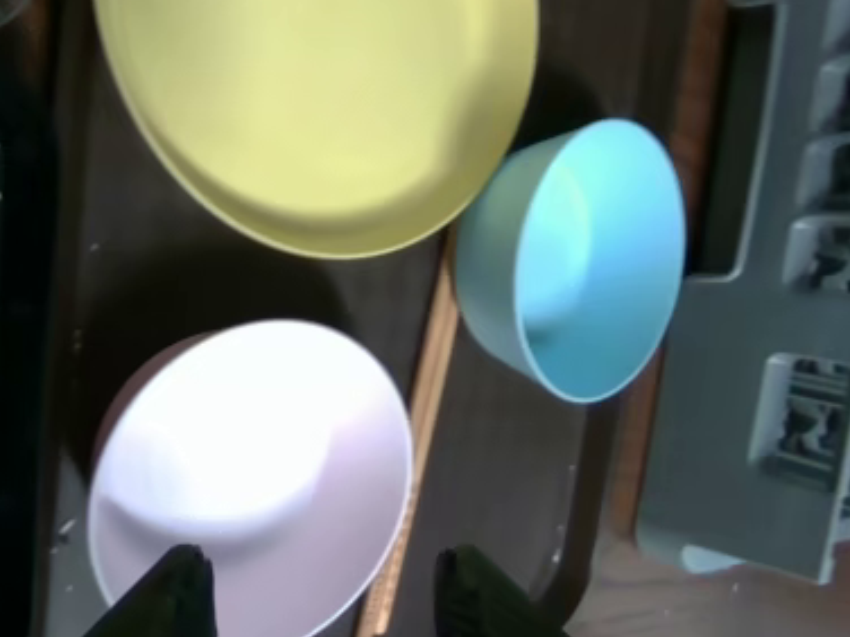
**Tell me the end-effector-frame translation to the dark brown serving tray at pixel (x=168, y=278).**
Left 2.1 inches, down 1.2 inches, forward 6.9 inches.

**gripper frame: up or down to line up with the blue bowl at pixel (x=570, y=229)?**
Down.

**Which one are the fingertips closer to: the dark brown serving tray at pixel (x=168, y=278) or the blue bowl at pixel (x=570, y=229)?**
The dark brown serving tray.

